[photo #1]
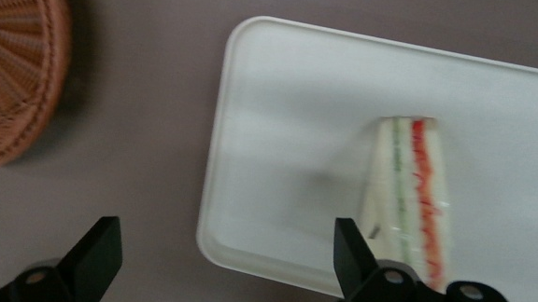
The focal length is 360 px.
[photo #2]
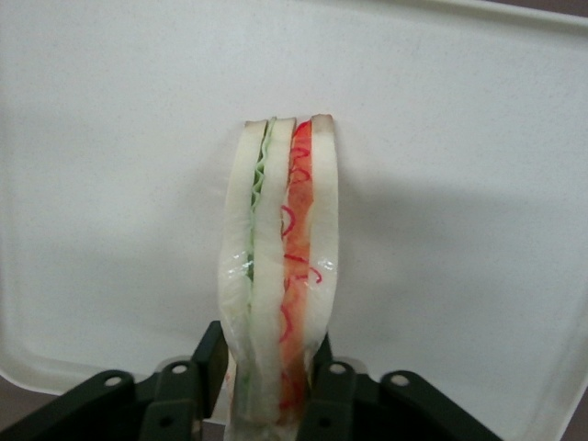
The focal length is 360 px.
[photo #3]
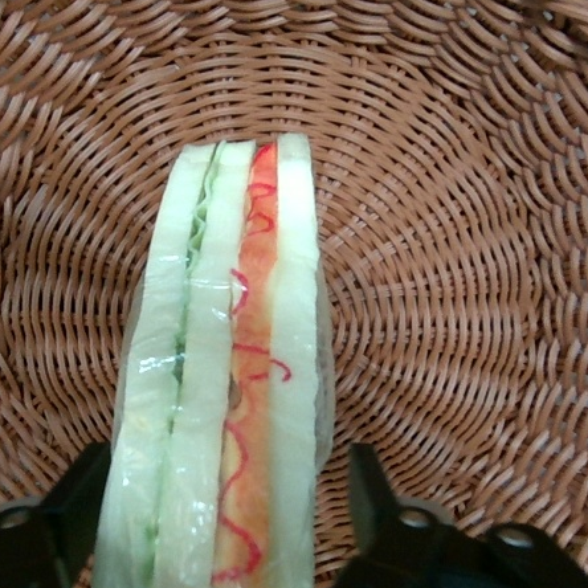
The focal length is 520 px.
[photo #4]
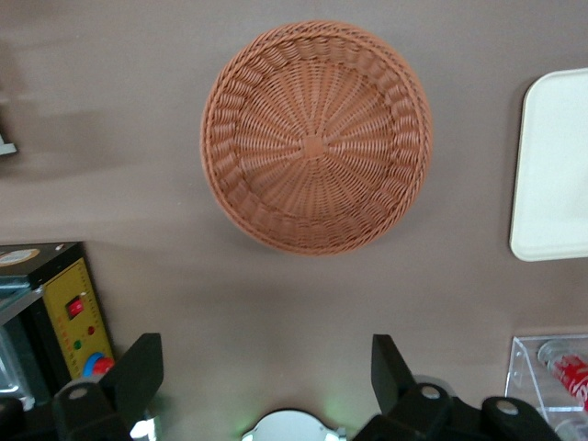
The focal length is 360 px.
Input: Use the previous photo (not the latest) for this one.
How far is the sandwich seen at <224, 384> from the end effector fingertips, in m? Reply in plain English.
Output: Close to 0.048m.
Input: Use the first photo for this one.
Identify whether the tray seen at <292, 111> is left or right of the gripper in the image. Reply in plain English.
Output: That's right.
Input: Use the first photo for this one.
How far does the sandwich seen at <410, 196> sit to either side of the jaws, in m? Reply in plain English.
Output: Should be 0.137m right.
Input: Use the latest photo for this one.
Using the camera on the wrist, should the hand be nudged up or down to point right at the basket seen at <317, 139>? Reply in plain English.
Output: Up, in its own frame.
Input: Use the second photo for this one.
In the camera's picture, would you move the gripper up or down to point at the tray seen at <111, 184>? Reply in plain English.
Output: Looks like up.
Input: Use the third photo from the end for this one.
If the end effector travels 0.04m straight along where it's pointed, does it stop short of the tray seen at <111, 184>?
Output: Yes.
